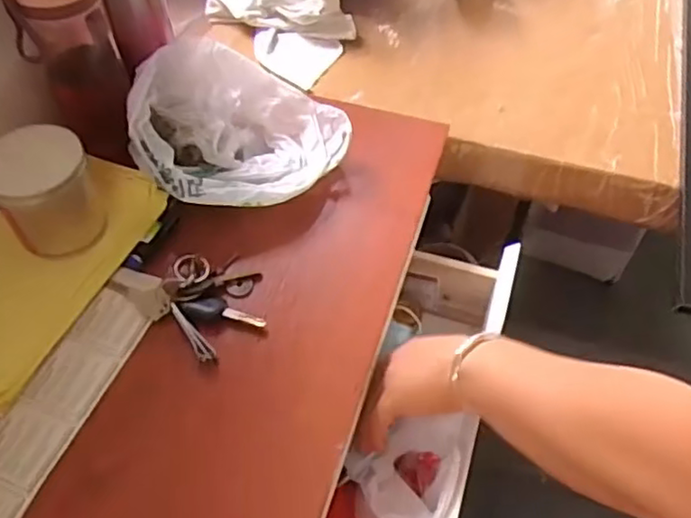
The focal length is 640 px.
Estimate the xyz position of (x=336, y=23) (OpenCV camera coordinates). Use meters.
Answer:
(-0.011, -0.293, 0.794)

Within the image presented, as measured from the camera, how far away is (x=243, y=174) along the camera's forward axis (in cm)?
59.3

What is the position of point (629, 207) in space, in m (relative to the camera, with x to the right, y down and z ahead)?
(0.318, -0.058, 0.717)

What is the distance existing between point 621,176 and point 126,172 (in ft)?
1.694

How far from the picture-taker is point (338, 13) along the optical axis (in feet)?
2.592

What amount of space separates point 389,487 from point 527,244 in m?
0.970

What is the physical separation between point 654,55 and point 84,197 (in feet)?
2.351

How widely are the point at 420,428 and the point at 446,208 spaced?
21.09 inches

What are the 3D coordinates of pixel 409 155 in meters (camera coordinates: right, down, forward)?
(0.064, -0.102, 0.632)

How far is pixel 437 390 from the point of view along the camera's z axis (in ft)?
1.589

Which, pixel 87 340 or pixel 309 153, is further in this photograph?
pixel 309 153

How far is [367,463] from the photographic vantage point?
567 millimetres

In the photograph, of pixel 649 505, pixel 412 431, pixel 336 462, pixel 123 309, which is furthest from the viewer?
pixel 412 431

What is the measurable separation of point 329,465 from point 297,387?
66 mm

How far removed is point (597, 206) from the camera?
72.7cm

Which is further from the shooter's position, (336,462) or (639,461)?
(336,462)

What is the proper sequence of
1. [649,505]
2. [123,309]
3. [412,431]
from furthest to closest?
[412,431], [123,309], [649,505]

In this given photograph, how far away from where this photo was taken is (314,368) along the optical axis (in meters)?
0.515

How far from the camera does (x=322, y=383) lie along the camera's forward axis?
509mm

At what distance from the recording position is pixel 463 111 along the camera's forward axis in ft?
2.497

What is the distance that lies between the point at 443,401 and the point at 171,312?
0.228 meters

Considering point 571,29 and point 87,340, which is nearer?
point 87,340

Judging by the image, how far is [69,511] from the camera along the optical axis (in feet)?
1.394
